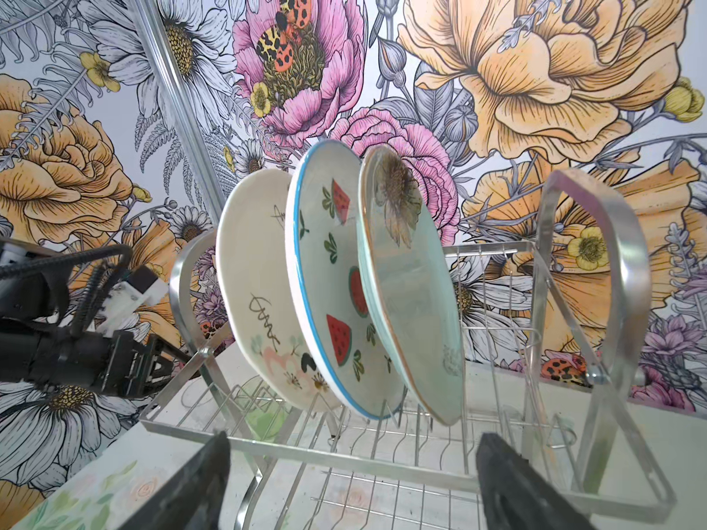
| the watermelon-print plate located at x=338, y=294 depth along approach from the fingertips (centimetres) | 12.6 |
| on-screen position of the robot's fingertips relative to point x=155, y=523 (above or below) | above |
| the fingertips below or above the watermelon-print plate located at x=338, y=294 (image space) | below |
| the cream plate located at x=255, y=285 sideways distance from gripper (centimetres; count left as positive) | +7.1 |
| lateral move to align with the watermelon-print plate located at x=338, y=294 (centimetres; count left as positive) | +0.9 |
